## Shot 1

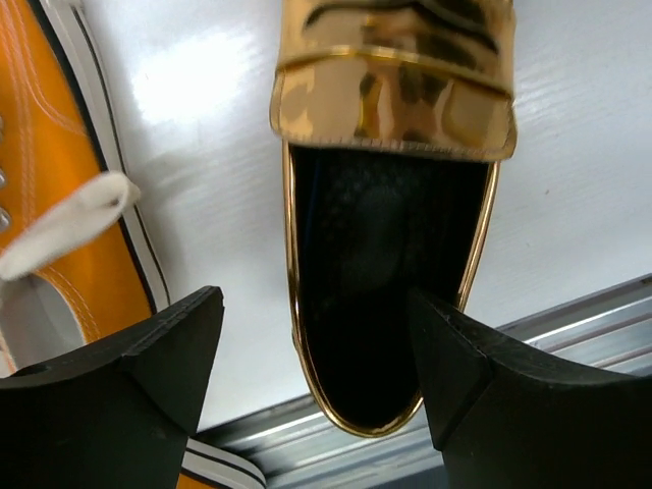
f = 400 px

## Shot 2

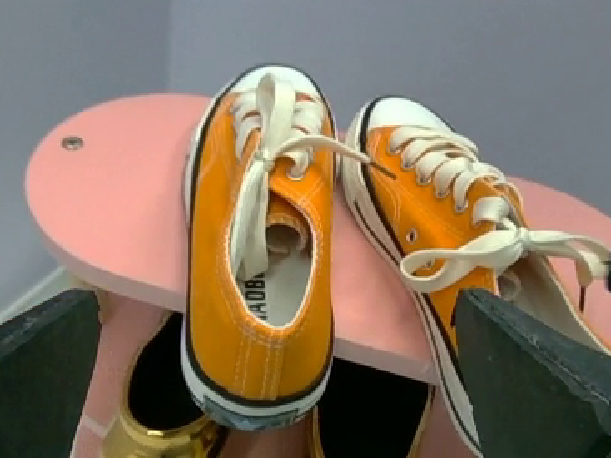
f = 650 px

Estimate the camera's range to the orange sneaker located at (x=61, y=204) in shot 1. The orange sneaker located at (x=61, y=204) in shot 1 sits about 16.7 centimeters away.
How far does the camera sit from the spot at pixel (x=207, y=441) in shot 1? About 29.0 centimeters from the camera.
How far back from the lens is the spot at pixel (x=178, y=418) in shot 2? It's 35.2 centimeters away.
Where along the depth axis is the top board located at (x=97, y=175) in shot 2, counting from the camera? I'd say 37.6 centimeters.
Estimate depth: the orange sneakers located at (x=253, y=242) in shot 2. Close to 28.0 centimeters.
